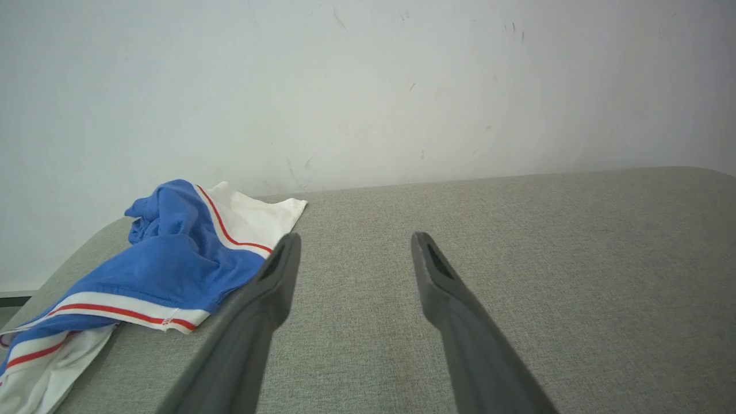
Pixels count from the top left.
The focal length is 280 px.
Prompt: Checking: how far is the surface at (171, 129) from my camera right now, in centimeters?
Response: 51cm

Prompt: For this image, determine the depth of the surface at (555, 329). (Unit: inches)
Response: 9in

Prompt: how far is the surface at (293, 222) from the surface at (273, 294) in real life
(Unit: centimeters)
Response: 30cm

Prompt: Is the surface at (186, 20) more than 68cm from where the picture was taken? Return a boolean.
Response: false

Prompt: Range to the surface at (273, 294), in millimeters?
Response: 78mm

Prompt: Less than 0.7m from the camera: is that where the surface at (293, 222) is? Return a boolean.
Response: true

